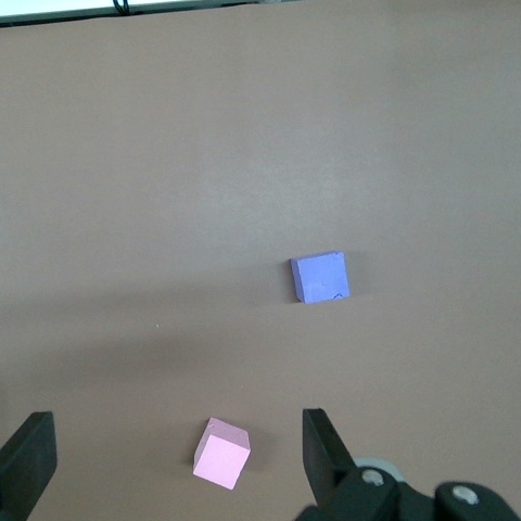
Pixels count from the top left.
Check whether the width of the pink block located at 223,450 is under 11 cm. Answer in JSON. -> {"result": true}
